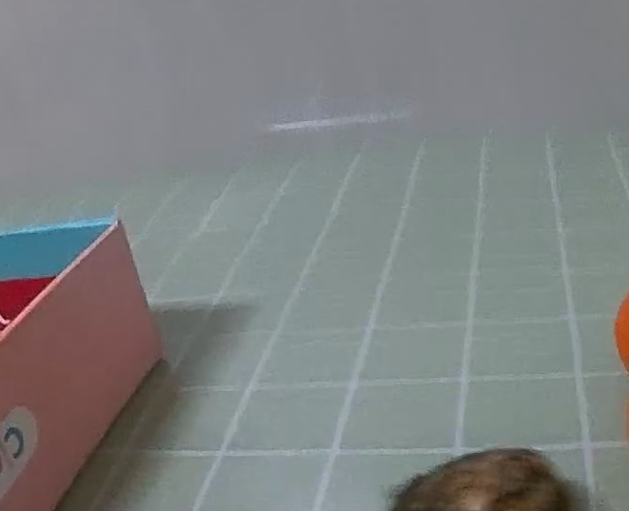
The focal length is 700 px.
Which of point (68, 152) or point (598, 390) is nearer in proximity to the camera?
point (598, 390)

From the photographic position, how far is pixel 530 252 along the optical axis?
30.3 centimetres

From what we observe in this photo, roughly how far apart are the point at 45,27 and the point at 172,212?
0.23 m

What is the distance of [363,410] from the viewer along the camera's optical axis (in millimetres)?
228

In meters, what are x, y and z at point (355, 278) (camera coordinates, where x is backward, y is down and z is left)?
(-0.312, 0.010, -0.018)

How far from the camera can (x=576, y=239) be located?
1.004ft

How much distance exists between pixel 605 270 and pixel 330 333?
0.12 m

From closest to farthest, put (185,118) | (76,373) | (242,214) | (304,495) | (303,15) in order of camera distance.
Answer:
1. (304,495)
2. (76,373)
3. (242,214)
4. (303,15)
5. (185,118)

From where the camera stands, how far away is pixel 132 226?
17.03 inches

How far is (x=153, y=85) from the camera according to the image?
526 millimetres

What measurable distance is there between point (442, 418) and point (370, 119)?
0.31m

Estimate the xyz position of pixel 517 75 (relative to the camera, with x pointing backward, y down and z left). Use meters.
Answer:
(-0.450, -0.123, -0.130)

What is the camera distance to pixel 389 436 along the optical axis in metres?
0.21

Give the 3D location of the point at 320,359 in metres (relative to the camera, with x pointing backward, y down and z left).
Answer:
(-0.260, 0.038, -0.002)

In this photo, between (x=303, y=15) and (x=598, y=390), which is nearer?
(x=598, y=390)

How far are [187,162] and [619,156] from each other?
0.32 metres

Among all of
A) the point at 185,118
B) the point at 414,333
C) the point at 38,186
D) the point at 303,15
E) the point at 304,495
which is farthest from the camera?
the point at 38,186

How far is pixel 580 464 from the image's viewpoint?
18.4 cm

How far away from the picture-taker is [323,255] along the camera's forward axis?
33.9 centimetres

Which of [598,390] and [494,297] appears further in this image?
[494,297]

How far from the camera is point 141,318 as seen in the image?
0.889 feet

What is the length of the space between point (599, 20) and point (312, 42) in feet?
0.63

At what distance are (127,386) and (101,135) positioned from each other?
34.8 cm
